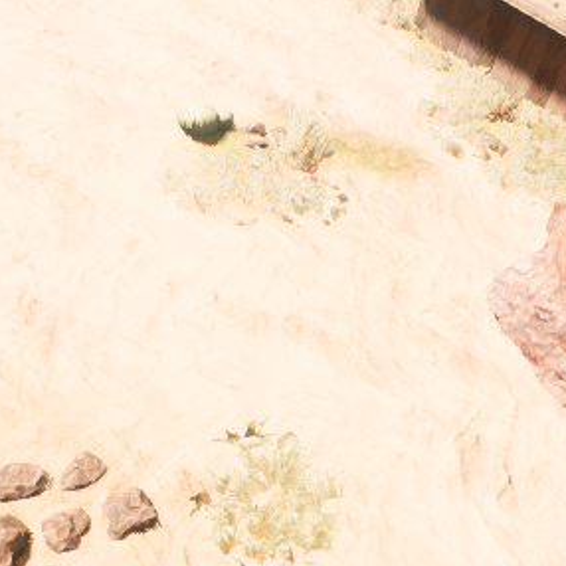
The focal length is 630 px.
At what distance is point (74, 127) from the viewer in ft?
16.7

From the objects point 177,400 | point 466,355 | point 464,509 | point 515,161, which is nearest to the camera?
point 464,509

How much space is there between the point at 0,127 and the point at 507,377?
3763mm

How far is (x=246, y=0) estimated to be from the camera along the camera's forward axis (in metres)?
7.89

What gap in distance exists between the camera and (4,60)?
566 centimetres

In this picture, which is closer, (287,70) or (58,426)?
(58,426)

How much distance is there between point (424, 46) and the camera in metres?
8.14

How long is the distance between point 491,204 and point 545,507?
3.05 meters

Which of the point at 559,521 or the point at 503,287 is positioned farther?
the point at 503,287

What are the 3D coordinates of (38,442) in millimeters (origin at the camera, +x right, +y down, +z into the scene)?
(-1028, 717, 3021)

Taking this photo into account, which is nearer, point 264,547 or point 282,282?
point 264,547

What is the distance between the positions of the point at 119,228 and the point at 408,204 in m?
2.20

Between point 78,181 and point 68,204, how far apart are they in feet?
0.96

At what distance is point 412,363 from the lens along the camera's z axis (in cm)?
372

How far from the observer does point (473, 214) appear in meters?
5.21

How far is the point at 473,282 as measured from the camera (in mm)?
4483

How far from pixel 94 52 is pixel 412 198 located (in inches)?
117

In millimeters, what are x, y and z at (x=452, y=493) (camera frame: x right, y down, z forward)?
(856, 1074, 3027)

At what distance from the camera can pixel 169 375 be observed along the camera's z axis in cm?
340

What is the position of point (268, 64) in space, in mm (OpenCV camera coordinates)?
(-67, -2116, 6670)

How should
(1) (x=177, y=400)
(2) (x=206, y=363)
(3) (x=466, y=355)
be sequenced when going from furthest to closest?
(3) (x=466, y=355), (2) (x=206, y=363), (1) (x=177, y=400)

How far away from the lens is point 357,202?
4984 mm

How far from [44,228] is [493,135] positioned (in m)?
4.28
